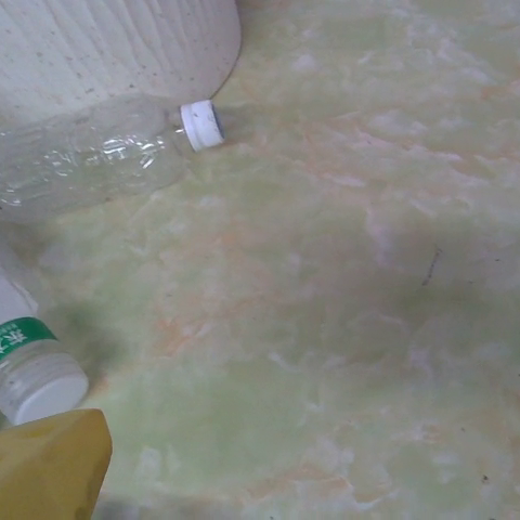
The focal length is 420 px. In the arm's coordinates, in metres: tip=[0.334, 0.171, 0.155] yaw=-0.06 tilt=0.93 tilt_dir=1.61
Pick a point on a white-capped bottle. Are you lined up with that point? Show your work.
White-capped bottle: at (130, 145)
Going straight down, the gripper lands at: (357, 459)
Offset right in the image ≈ -0.128 m
Offset up in the image ≈ 0.182 m
Image right, in the arm's axes = (cos(yaw), sin(yaw)) = (cos(-0.06), sin(-0.06)) = (0.998, -0.060)
Image up, in the arm's axes = (-sin(yaw), cos(yaw)) = (0.060, 0.998)
Move = offset right × image right + offset up × image up = -0.128 × (0.998, -0.060) + 0.182 × (0.060, 0.998) = (-0.117, 0.189) m
Target = tip + move = (0.334, 0.171) + (-0.117, 0.189) = (0.217, 0.360) m
Distance to move = √((-0.117)² + 0.189²) = 0.222 m
Lined up (within 0.02 m)? 0.222 ≥ 0.02, so no
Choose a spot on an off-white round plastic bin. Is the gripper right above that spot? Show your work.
Off-white round plastic bin: at (41, 59)
Going straight down, the gripper lands at: (357, 459)
Offset right in the image ≈ -0.170 m
Offset up in the image ≈ 0.219 m
Image right, in the arm's axes = (cos(yaw), sin(yaw)) = (cos(-0.06), sin(-0.06)) = (0.998, -0.060)
Image up, in the arm's axes = (-sin(yaw), cos(yaw)) = (0.060, 0.998)
Move = offset right × image right + offset up × image up = -0.170 × (0.998, -0.060) + 0.219 × (0.060, 0.998) = (-0.157, 0.229) m
Target = tip + move = (0.334, 0.171) + (-0.157, 0.229) = (0.177, 0.400) m
Distance to move = √((-0.157)² + 0.229²) = 0.278 m
Lined up (within 0.02 m)? 0.278 ≥ 0.02, so no
